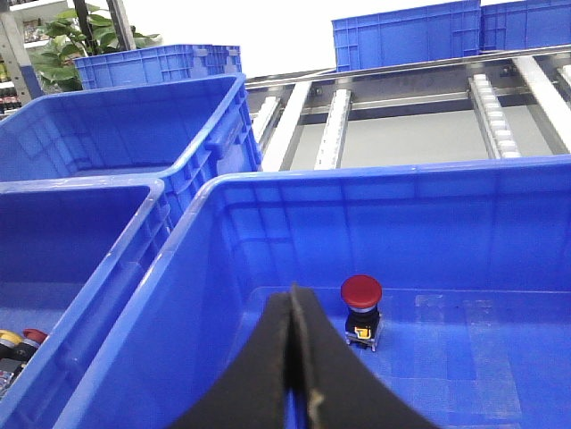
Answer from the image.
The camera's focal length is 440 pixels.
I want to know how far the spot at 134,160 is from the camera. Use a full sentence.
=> From where the picture was taken, the spot at 134,160 is about 84.7 centimeters away.
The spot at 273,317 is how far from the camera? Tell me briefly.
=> The depth of the spot at 273,317 is 9.7 centimeters.
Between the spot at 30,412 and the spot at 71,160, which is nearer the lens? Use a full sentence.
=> Looking at the spot at 71,160 and the spot at 30,412, what sits nearer the lens is the spot at 30,412.
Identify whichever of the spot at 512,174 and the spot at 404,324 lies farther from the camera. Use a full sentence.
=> Of the spot at 512,174 and the spot at 404,324, the one sitting further away is the spot at 404,324.
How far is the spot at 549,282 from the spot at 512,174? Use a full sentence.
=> The spot at 549,282 and the spot at 512,174 are 13.7 centimeters apart.
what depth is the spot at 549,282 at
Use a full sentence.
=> In this image, the depth of the spot at 549,282 is roughly 43.9 centimeters.
